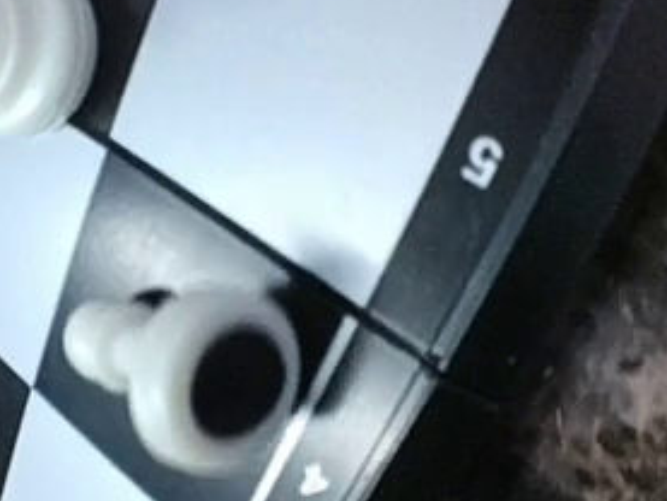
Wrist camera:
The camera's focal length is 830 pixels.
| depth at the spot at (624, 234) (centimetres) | 7.4 |
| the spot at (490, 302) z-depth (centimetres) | 7.6 |
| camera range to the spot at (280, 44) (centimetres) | 8.5 |
